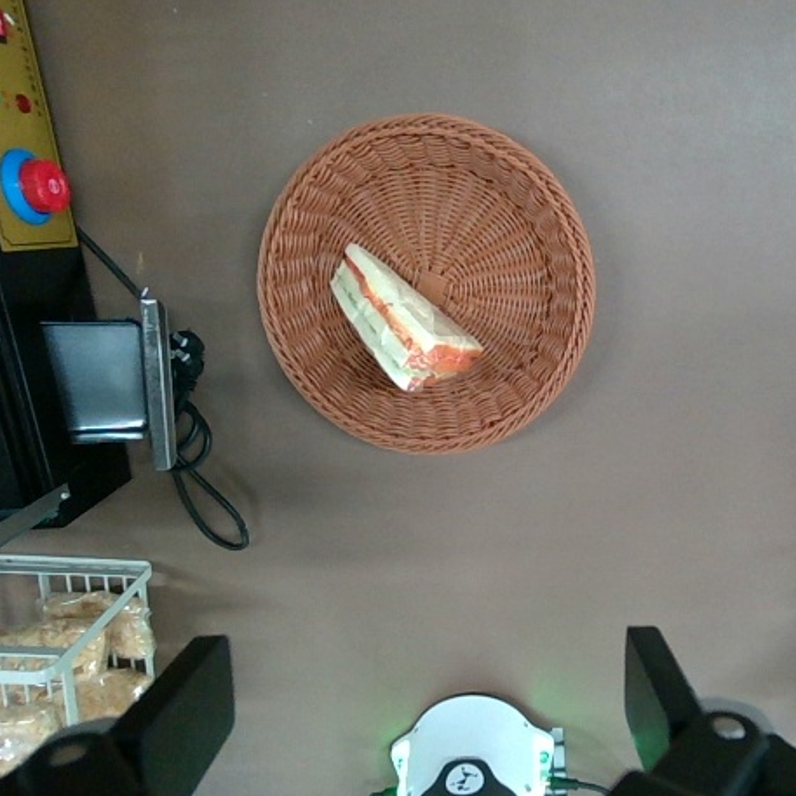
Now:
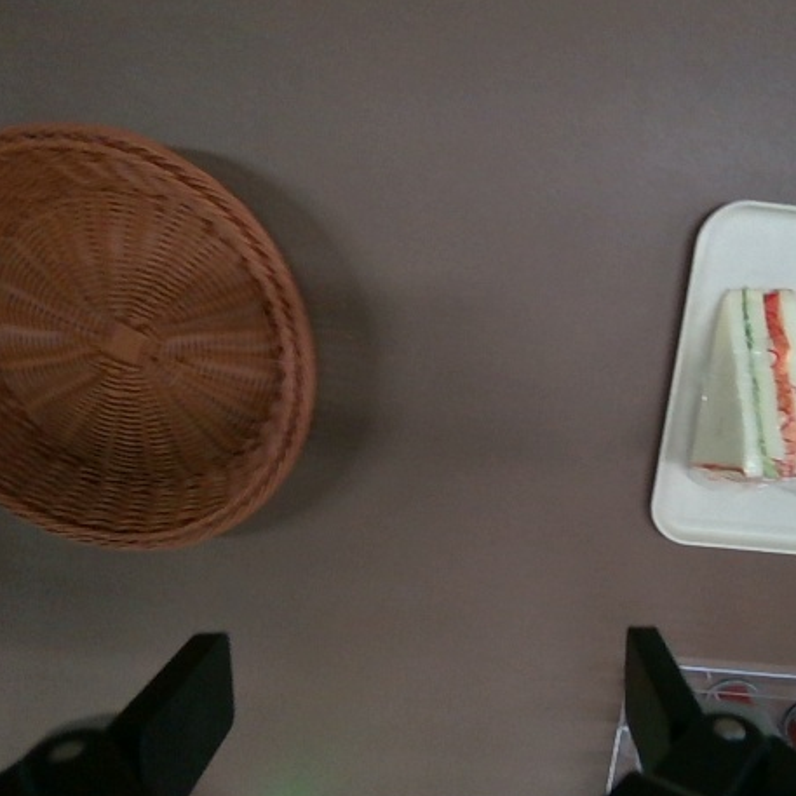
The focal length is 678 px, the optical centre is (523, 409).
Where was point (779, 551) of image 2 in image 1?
out of view
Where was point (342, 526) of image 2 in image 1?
[599, 419]
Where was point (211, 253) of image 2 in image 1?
[493, 205]
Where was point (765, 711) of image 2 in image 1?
out of view
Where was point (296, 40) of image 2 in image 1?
[546, 30]
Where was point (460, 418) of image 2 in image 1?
[689, 313]
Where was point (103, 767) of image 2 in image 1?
on the gripper
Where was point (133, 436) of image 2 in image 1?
hidden
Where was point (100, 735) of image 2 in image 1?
on the gripper
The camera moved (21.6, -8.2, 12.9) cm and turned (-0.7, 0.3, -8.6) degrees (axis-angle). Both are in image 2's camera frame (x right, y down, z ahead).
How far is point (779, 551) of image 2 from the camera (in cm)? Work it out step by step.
Match in image 1: out of view, so can't triangulate
Depth ≈ 54.6 cm
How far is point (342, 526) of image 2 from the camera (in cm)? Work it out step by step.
Match in image 1: (599, 419)
Lens distortion: small
Corrected for the turn = (599, 419) rotated by (0.7, -0.3, 8.6) degrees = (594, 422)
Shift in x = 594 − 342 = 252 px
Pixels from centre = 594 − 523 = 71 px
Depth = (focal length × move right − pixels from centre × move ahead) / shift = (678 × 21.6 − 71 × 12.9) / 252 = (14644.8 − 915.9) / 252 = 13728.9 / 252 = 54.5 cm
